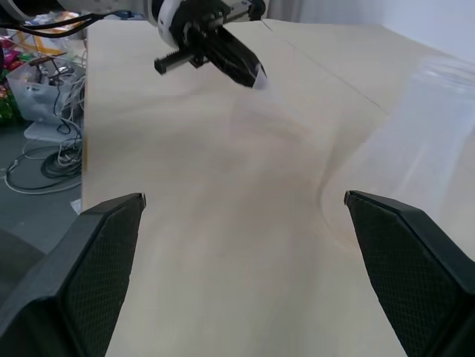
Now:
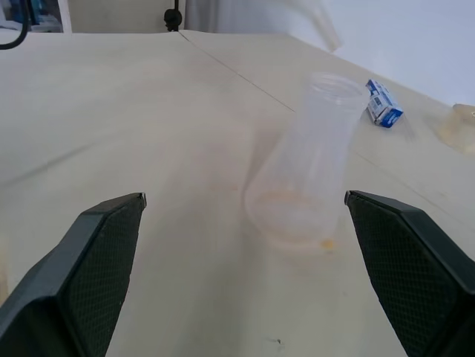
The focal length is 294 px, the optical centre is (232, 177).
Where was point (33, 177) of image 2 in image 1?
[116, 152]
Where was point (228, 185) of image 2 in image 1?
[303, 181]
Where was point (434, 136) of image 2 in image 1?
out of view
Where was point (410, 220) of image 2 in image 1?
on the gripper
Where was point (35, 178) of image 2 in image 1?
[118, 153]
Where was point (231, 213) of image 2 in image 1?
[305, 211]
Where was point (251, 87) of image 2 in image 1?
[335, 80]
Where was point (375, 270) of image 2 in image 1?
on the gripper
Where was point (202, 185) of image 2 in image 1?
[276, 178]
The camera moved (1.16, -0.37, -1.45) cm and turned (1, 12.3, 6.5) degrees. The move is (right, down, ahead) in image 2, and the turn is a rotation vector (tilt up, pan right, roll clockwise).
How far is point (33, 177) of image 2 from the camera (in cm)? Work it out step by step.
Match in image 1: (116, 152)
Lens distortion: small
With the camera's turn undone = (116, 152) rotated by (-1, -12.3, -6.5) degrees = (33, 173)
Disparity in y = 173 - 177 = -4 px, too small to triangulate
Depth ≈ 28.2 cm
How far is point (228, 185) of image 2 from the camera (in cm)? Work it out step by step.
Match in image 1: (303, 181)
Lens distortion: small
With the camera's turn undone = (303, 181) rotated by (-1, -12.3, -6.5) degrees = (239, 182)
Disparity in x = 239 - 228 = 11 px
Pixels from centre = 239 - 232 = 7 px
Depth = (focal length · move right - pixels from centre · move ahead) / disparity = (294 · 1.16 - 7 · (-1.45)) / 11 = (341.04 - (-10.15)) / 11 = 351.19 / 11 = 31.9 cm
